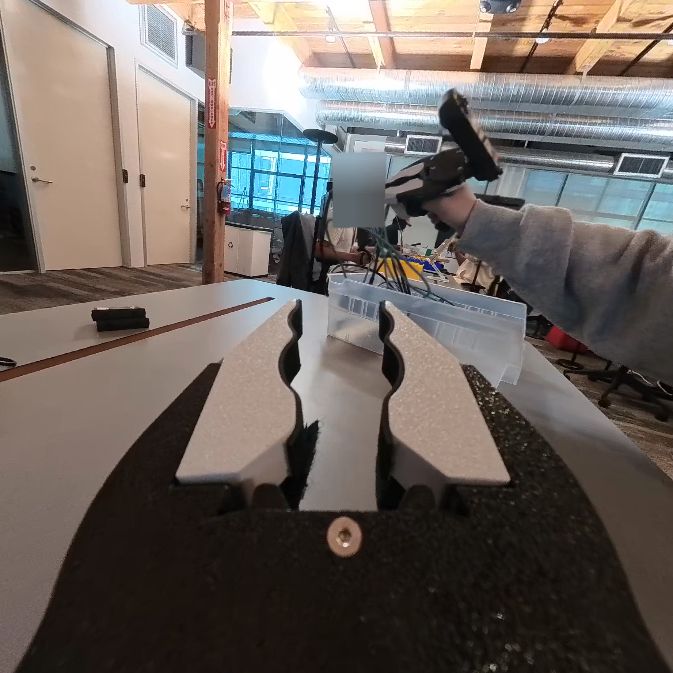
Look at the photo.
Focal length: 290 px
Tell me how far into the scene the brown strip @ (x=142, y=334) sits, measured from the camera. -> 39.1 cm.
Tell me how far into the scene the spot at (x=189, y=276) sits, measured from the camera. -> 410.9 cm.
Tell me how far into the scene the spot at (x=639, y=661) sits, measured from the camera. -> 4.1 cm.
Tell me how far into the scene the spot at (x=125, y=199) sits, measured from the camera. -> 371.6 cm.
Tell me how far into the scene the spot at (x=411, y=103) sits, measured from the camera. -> 422.6 cm.
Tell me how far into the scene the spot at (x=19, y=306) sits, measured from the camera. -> 220.6 cm.
